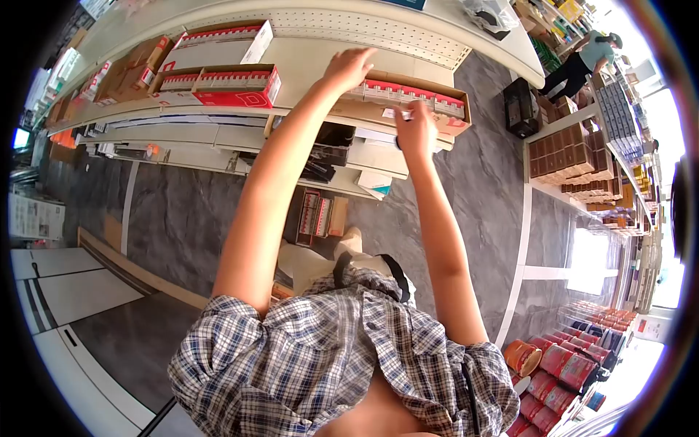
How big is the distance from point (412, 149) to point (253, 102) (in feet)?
1.26

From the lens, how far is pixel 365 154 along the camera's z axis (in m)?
0.90

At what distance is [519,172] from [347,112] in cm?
197.7

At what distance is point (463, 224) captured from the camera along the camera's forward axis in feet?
4.90

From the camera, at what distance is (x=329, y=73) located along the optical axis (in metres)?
0.35

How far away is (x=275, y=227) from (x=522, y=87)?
238.4 centimetres

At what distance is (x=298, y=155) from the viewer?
1.065 feet

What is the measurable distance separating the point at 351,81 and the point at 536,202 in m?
2.22

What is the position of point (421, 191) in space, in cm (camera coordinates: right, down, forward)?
(12.8, -3.3, 37.8)

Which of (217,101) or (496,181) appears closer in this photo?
(217,101)

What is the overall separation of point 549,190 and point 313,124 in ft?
7.75

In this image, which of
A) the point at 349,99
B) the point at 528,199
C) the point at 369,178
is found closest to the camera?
the point at 349,99

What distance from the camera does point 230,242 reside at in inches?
9.34

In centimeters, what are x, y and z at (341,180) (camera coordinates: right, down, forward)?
(-4.0, -17.1, 127.8)

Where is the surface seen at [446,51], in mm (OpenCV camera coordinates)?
(279, -457, 473)

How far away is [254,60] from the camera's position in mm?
469

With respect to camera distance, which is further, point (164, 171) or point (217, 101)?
point (164, 171)

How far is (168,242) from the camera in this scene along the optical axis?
1.31 meters

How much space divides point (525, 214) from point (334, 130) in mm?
1920

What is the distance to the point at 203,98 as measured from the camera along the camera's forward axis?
0.43 m

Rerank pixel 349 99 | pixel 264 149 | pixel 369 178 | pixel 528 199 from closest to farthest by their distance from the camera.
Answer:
pixel 264 149 → pixel 349 99 → pixel 369 178 → pixel 528 199

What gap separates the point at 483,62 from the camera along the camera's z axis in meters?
1.91
